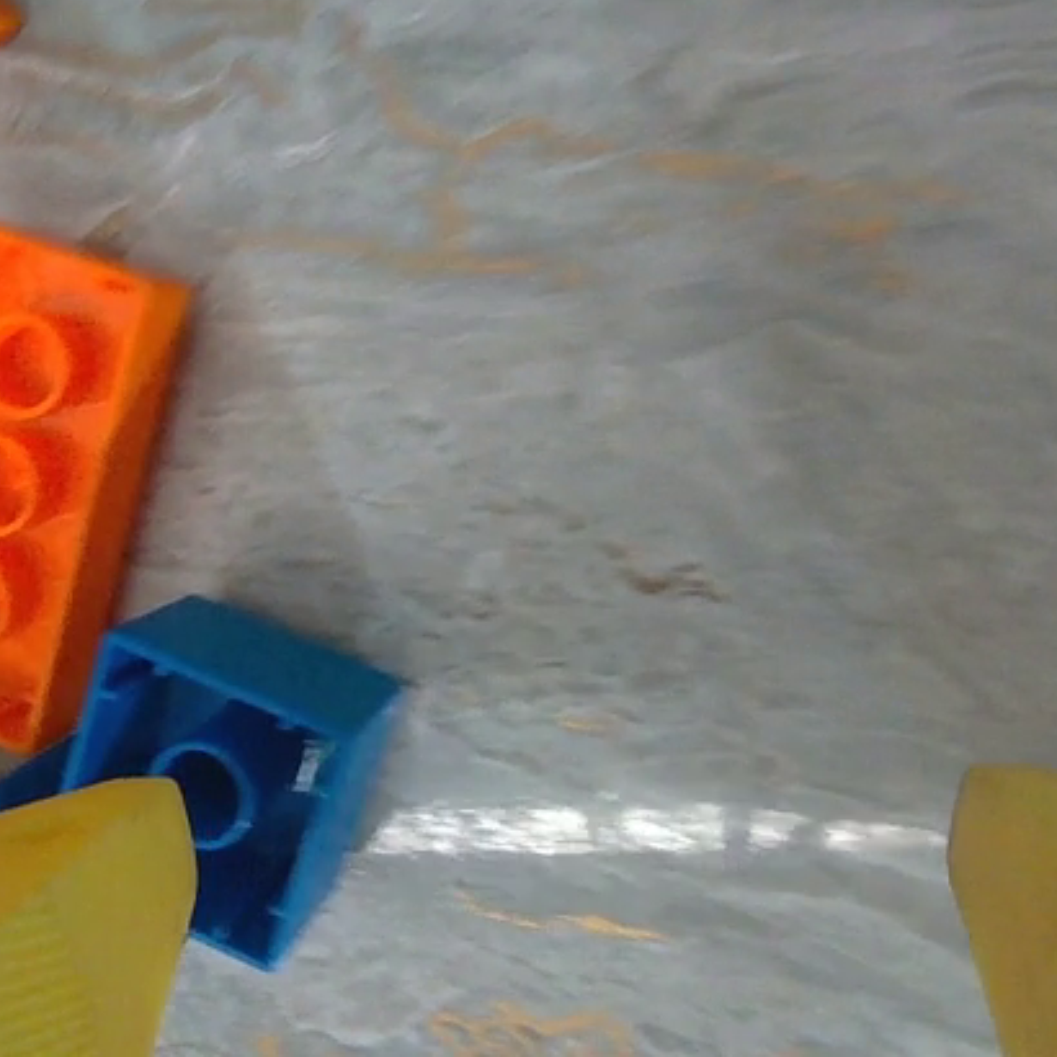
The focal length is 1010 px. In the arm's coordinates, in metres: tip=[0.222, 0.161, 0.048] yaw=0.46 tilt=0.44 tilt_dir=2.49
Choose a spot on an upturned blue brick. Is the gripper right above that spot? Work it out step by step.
Upturned blue brick: pixel (235, 761)
Going straight down, the gripper lands at: (626, 703)
Error right in the image ≈ -0.042 m
Error up in the image ≈ -0.002 m
Image right, in the arm's axes = (cos(yaw), sin(yaw)) = (cos(0.46), sin(0.46)) = (0.896, 0.444)
Image up, in the arm's axes = (-sin(yaw), cos(yaw)) = (-0.444, 0.896)
Move = error right × image right + error up × image up = -0.042 × (0.896, 0.444) + (-0.002) × (-0.444, 0.896) = (-0.037, -0.020) m
Goal = tip + move = (0.222, 0.161) + (-0.037, -0.020) = (0.185, 0.141) m
Length of the move = √((-0.037)² + (-0.020)²) = 0.042 m
Lined up (within 0.02 m)? 0.042 ≥ 0.02, so no
